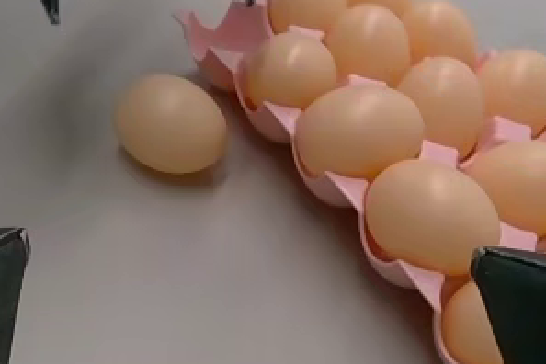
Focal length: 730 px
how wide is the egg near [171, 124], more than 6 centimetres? no
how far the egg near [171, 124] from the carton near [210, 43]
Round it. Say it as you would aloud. eight centimetres
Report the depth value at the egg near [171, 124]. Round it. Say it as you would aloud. twenty-nine centimetres
